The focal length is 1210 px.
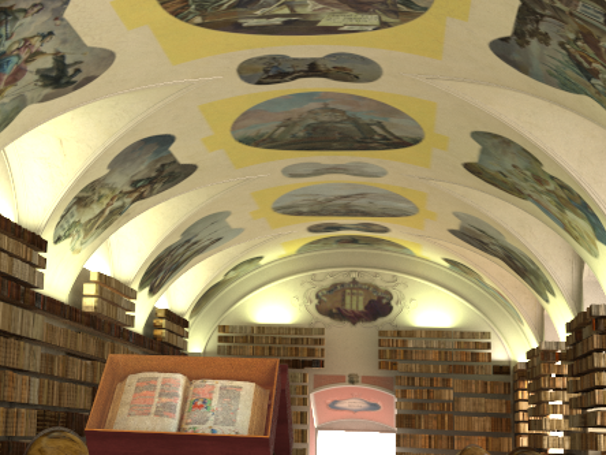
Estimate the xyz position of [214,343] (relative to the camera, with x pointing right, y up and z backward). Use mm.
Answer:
(-2877, -3768, -39561)

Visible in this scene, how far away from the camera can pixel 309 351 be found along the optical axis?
126 feet

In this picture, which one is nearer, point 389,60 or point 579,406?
point 389,60

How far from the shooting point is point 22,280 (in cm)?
2080

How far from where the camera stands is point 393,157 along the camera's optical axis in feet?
86.6

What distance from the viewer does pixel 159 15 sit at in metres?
17.1

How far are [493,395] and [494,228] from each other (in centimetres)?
1034

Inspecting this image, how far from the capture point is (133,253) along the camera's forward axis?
98.1ft

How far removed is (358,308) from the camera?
39410 mm

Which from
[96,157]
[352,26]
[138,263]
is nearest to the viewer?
[352,26]

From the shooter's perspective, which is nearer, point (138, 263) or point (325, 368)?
point (138, 263)

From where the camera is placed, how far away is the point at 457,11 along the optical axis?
16.7 meters

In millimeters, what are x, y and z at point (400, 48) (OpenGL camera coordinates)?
(1496, 2767, -18881)

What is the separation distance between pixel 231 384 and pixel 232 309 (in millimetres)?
31262

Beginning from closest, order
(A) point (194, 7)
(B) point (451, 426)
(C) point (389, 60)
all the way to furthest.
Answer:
(A) point (194, 7), (C) point (389, 60), (B) point (451, 426)

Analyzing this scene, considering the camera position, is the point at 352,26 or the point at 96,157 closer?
the point at 352,26

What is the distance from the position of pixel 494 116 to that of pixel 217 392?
1332 centimetres

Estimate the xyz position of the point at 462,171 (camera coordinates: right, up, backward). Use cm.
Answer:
(328, 118, -2578)

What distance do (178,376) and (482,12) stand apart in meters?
9.33

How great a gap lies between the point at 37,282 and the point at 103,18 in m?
6.69

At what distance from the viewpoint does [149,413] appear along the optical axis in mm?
8260

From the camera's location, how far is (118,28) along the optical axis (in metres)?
17.1

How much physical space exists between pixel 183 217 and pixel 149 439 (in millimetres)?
21321
